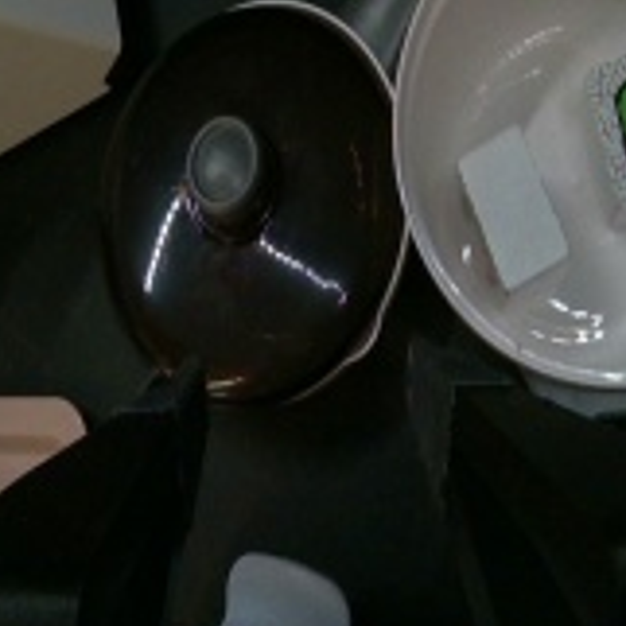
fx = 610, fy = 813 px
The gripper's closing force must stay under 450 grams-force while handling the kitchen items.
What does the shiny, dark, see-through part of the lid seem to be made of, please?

Tinted glass

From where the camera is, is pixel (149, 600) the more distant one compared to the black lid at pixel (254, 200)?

No.

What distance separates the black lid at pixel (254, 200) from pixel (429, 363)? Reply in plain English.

Straight-line distance, the black lid at pixel (254, 200) to pixel (429, 363): 87 mm.

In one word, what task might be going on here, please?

Tidying

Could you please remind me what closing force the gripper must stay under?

The gripper's closing force must stay under 450 grams-force.

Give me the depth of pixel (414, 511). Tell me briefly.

In camera coordinates, pixel (414, 511) has a depth of 231 mm.

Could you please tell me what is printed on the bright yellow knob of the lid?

The knob on the lid is actually dark grey, not bright yellow, and no print is visible on it.

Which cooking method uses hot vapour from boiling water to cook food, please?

Steaming

